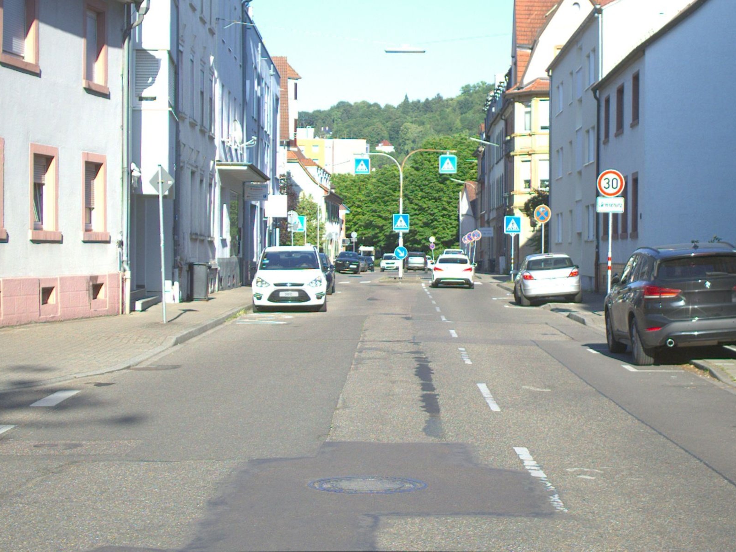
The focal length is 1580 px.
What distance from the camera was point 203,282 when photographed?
43.5 m

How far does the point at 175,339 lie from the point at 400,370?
659 cm

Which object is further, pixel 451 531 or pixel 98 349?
pixel 98 349

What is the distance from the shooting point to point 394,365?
20.8 m

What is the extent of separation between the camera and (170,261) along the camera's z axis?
132 ft

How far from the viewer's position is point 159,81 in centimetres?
3560

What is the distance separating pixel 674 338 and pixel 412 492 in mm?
11325

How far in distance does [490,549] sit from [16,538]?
8.23 ft

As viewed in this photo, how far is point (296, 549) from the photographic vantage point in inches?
317

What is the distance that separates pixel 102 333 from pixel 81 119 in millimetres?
5743

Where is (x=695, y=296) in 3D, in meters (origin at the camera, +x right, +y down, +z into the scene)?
(4.30, 0.27, 20.71)

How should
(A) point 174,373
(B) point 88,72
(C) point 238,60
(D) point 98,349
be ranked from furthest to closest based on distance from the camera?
(C) point 238,60, (B) point 88,72, (D) point 98,349, (A) point 174,373

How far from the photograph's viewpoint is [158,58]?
1400 inches

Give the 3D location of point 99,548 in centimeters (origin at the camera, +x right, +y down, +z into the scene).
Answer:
(-138, 140, 812)

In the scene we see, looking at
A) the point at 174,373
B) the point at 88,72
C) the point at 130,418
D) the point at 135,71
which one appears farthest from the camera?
the point at 135,71

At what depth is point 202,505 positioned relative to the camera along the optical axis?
9.37 m

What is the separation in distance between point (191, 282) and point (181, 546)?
32.6 metres

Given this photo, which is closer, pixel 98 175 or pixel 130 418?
pixel 130 418

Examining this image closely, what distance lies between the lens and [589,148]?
61.4 metres

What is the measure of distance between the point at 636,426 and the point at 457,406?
2192 mm

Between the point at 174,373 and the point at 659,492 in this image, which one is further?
the point at 174,373

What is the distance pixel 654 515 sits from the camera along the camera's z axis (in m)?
9.36

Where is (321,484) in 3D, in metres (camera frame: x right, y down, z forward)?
(-0.30, 1.34, 10.19)
